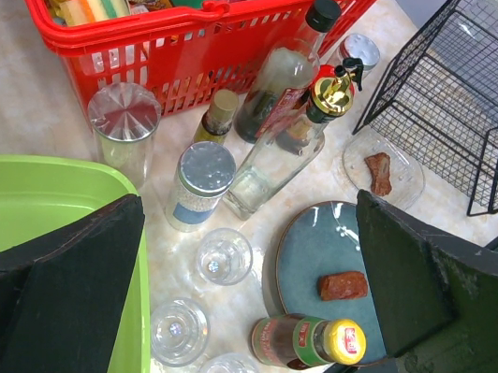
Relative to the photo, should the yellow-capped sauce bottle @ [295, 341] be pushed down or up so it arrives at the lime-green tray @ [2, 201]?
up

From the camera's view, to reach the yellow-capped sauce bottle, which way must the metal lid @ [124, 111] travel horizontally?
right

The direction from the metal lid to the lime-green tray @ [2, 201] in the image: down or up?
down

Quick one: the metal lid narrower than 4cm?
No.

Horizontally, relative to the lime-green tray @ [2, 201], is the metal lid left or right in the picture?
right

